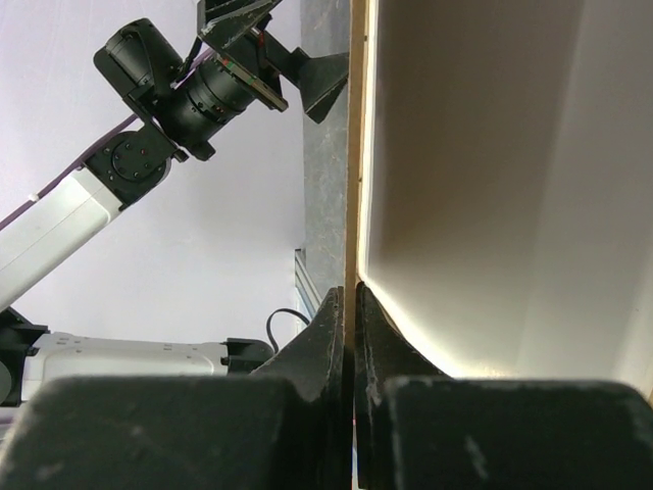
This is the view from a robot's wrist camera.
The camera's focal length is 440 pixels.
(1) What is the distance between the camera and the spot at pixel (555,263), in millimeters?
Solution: 176
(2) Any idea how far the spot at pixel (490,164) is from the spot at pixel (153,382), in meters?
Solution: 0.192
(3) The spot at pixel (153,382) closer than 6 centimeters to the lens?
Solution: yes
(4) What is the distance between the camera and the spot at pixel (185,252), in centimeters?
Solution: 78.3
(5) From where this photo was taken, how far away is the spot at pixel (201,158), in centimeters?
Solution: 48.2
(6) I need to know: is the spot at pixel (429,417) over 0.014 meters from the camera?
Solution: yes
